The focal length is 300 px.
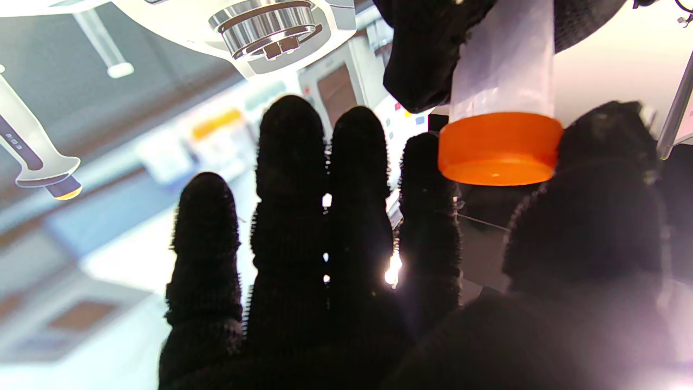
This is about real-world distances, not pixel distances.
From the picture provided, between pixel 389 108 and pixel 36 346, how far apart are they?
1.20m

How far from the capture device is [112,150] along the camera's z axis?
49.8 centimetres

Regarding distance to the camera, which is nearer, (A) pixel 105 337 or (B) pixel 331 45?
(A) pixel 105 337

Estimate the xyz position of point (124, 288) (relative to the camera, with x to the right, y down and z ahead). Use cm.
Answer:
(-41.0, 17.2, 54.5)

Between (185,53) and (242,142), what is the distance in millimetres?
202

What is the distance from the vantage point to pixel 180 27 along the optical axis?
541mm

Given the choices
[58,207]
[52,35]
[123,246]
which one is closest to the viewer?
[52,35]

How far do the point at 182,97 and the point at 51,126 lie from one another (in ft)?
0.66

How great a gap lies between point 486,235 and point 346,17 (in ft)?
9.12

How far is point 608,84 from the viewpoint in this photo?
2629 mm

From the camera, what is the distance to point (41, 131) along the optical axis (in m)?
0.43

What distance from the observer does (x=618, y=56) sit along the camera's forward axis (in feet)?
8.16

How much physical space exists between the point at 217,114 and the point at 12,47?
29.8 centimetres

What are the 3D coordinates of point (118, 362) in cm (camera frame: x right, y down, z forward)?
(-43.2, 31.8, 55.6)

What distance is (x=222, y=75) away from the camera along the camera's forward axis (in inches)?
24.22

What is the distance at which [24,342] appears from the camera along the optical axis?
1.484 feet

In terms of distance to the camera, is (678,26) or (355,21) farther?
(678,26)

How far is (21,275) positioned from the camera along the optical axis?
44.0cm

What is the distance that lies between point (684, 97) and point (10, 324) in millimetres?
1318

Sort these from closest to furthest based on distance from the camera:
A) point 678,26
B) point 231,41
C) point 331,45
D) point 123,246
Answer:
point 123,246 < point 231,41 < point 331,45 < point 678,26

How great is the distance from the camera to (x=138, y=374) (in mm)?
585

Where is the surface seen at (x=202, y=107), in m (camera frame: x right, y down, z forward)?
(-0.286, -0.178, 0.594)
